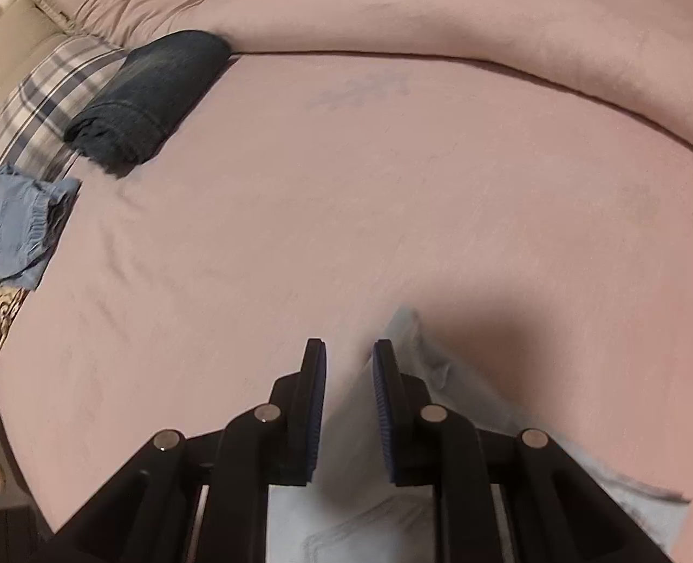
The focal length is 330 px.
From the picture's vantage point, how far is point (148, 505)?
4.5cm

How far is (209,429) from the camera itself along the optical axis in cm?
17.9

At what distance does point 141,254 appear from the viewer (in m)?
0.264

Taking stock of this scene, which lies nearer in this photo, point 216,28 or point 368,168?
point 368,168

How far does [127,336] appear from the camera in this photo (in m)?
0.227

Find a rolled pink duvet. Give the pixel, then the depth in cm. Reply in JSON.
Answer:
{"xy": [458, 5], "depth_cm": 21.0}

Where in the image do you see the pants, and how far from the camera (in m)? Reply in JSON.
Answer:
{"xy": [350, 535], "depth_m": 0.127}

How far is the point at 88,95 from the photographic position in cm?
39.0

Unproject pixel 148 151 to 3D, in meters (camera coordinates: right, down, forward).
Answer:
(-0.230, -0.147, 0.317)

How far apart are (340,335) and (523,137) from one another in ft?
0.649

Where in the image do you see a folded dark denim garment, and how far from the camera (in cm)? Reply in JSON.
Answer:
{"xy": [149, 97], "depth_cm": 28.6}

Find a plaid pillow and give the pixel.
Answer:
(8,145)

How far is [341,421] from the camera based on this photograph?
0.159 m

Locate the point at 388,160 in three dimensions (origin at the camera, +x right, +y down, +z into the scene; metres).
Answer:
(0.031, -0.089, 0.235)

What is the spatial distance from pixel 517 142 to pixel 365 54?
7.82 inches

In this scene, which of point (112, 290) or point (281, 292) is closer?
point (281, 292)

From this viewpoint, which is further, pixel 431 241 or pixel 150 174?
pixel 150 174

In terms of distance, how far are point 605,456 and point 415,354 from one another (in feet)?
0.412

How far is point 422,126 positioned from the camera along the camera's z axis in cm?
24.1

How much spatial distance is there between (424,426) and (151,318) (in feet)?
0.748

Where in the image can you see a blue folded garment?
(19, 227)

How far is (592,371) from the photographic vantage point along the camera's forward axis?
0.142 meters
